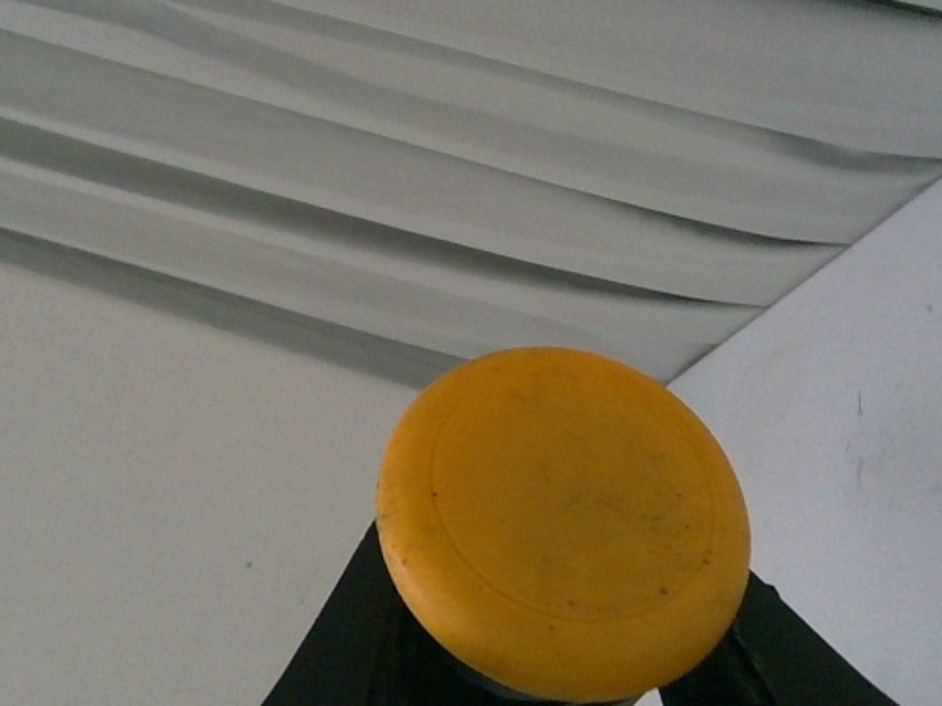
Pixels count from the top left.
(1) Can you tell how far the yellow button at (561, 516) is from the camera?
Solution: 69 mm
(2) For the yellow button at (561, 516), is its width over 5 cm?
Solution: no
